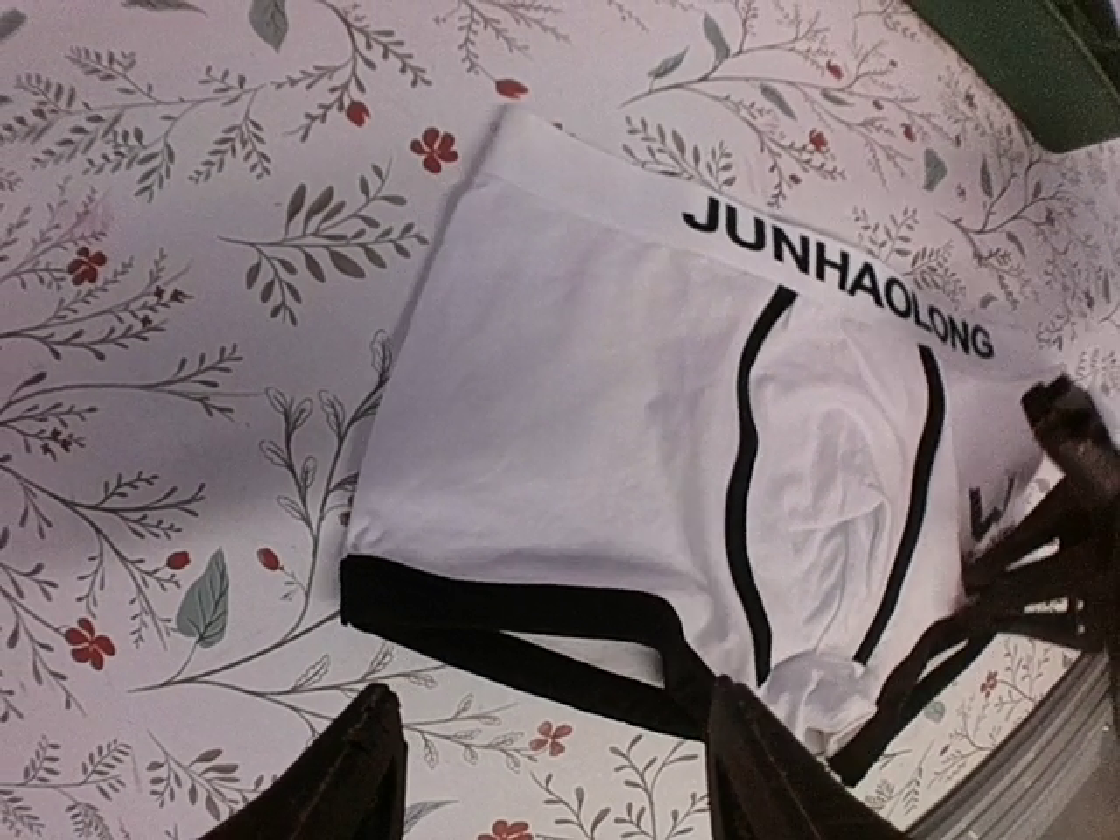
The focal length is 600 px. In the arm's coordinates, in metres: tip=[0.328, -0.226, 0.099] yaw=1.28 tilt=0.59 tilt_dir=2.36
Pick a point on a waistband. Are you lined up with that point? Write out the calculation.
Waistband: pixel (674, 214)
Going straight down, the gripper lands at: (468, 591)
Error right in the picture ≈ 0.076 m
Error up in the picture ≈ 0.133 m
Picture right, in the arm's axes = (cos(yaw), sin(yaw)) = (cos(1.28), sin(1.28)) = (0.287, 0.958)
Picture up, in the arm's axes = (-sin(yaw), cos(yaw)) = (-0.958, 0.287)
Move = error right × picture right + error up × picture up = 0.076 × (0.287, 0.958) + 0.133 × (-0.958, 0.287) = (-0.106, 0.111) m
Goal = tip + move = (0.328, -0.226) + (-0.106, 0.111) = (0.222, -0.115) m
Distance to move = √((-0.106)² + 0.111²) = 0.153 m
Lined up (within 0.02 m)? 0.153 ≥ 0.02, so no
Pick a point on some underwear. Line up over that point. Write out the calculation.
Underwear: pixel (678, 427)
Going straight down, the gripper lands at: (468, 591)
Error right in the picture ≈ 0.075 m
Error up in the picture ≈ 0.054 m
Picture right, in the arm's axes = (cos(yaw), sin(yaw)) = (cos(1.28), sin(1.28)) = (0.287, 0.958)
Picture up, in the arm's axes = (-sin(yaw), cos(yaw)) = (-0.958, 0.287)
Move = error right × picture right + error up × picture up = 0.075 × (0.287, 0.958) + 0.054 × (-0.958, 0.287) = (-0.030, 0.087) m
Goal = tip + move = (0.328, -0.226) + (-0.030, 0.087) = (0.298, -0.139) m
Distance to move = √((-0.030)² + 0.087²) = 0.092 m
Lined up already (within 0.02 m)? 0.092 ≥ 0.02, so no
